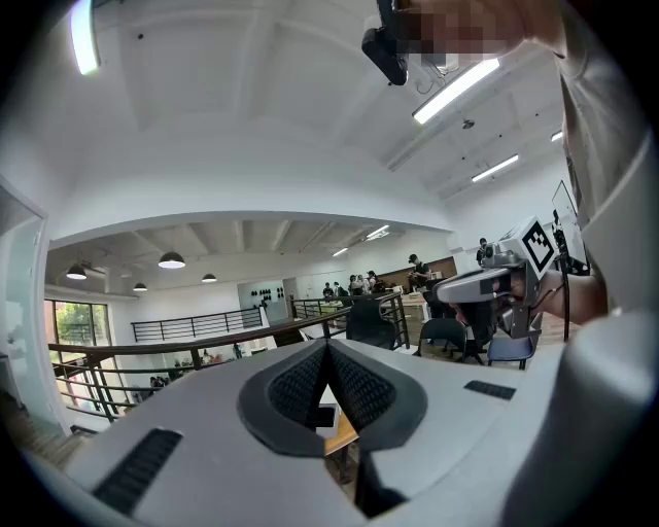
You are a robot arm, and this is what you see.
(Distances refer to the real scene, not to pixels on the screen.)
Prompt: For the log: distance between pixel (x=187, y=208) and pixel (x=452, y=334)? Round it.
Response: Approximately 2.6 m.

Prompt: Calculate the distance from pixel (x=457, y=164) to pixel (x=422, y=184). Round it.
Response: Roughly 1.1 m in a straight line.

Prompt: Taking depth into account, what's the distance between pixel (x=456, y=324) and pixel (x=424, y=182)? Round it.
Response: It's about 4.1 m.

